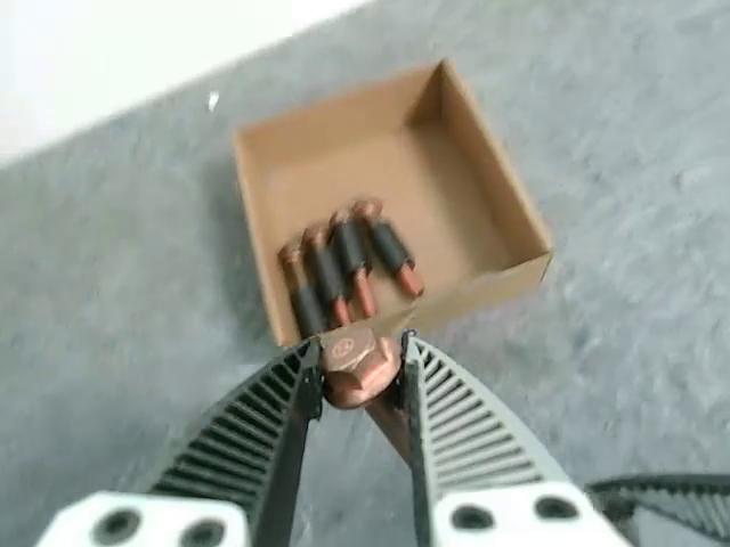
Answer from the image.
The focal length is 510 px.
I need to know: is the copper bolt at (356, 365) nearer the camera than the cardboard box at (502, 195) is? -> yes
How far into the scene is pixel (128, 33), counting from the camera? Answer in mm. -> around 378 mm
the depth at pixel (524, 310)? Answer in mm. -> around 311 mm
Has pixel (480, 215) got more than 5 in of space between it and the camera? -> yes
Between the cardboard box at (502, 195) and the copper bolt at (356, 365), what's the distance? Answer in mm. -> around 224 mm
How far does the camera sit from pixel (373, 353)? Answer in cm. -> around 12.4 cm
